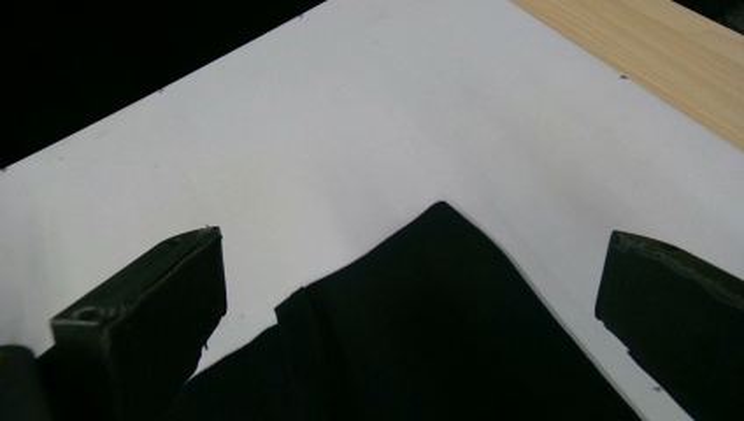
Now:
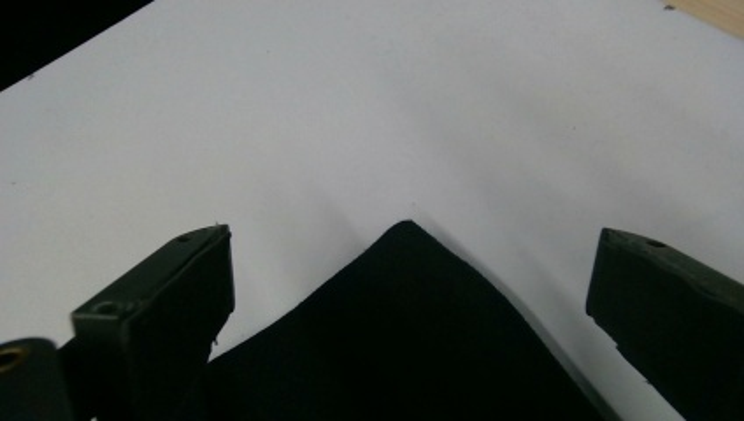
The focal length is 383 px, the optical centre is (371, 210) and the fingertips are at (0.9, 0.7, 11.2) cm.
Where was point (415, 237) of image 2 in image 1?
[445, 213]
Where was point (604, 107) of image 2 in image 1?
[574, 139]
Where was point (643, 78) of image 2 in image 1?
[601, 122]
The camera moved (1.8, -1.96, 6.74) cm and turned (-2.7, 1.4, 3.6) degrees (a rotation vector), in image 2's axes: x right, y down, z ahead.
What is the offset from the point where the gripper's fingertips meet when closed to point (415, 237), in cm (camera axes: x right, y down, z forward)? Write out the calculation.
In image 1: (445, 213)
Lens distortion: small
Corrected for the turn = (445, 213) rotated by (2.7, -1.4, -3.6) degrees = (435, 191)
Disparity in y = 191 - 237 = -46 px
Pixels from centre = 191 - 210 = -19 px
Depth = (focal length · move down - pixels from centre · move ahead) / disparity = (383 · (-1.96) - (-19) · 6.74) / (-46) = (-750.68 - (-128.06)) / (-46) = -622.62 / (-46) = 13.5 cm
Right of the camera = (x - centre x) · depth / focal length = (415 - 371) · 13.5 / 383 = 1.6 cm
Down from the camera = (y - centre y) · depth / focal length = (237 - 210) · 13.5 / 383 = 1.0 cm
From the fingertips = (right, down, depth) - fingertips = (1.6, 1.0, 13.5) - (0.9, 0.7, 11.2) = (0.7, 0.3, 2.3) cm
Between the fingers? no
